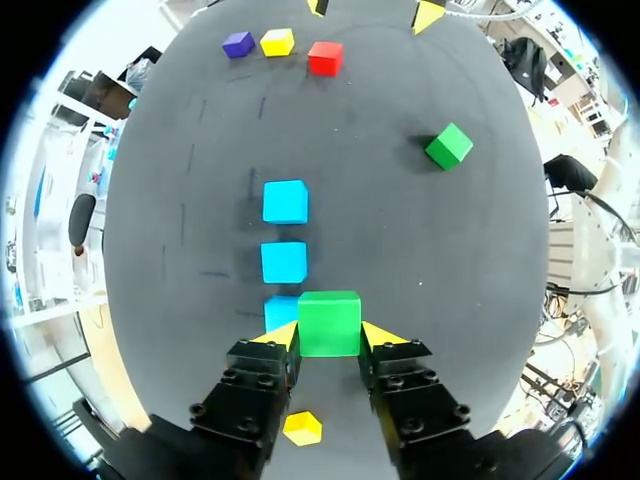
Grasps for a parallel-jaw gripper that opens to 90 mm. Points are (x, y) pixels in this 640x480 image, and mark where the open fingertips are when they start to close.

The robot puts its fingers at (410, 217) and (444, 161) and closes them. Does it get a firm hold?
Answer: No

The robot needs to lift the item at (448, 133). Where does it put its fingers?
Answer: [[426, 132], [463, 169]]

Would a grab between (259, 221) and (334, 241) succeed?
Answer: No

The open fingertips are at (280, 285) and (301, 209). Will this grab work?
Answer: No

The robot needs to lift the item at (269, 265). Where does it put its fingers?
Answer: [[259, 260], [319, 260]]

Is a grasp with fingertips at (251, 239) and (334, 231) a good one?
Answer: No

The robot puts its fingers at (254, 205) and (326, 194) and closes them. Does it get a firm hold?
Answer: Yes

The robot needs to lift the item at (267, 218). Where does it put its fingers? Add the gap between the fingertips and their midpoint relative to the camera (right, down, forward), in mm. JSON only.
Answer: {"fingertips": [[260, 207], [320, 205]], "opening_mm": 53, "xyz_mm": [-34, -33, 173]}

